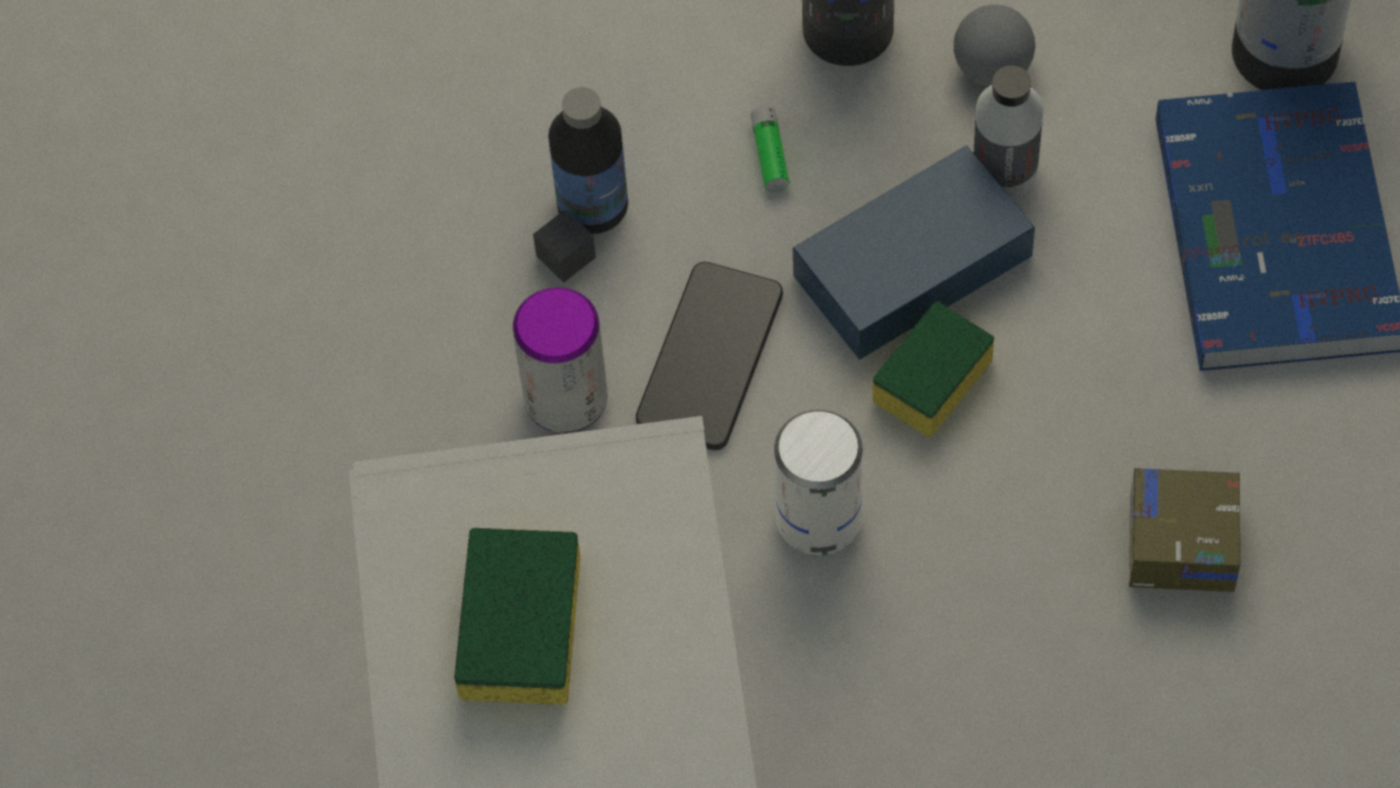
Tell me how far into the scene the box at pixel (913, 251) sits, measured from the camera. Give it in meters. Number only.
2.88
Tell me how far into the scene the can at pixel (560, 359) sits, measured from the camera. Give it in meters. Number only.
2.76
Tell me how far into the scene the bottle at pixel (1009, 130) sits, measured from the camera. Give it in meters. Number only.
2.87
